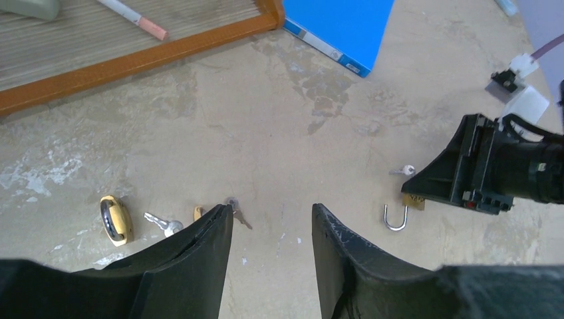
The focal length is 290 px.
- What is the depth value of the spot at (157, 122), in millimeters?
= 328
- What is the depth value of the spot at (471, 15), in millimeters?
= 566
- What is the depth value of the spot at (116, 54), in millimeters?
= 326
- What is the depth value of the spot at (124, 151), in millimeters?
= 311
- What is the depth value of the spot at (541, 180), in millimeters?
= 257
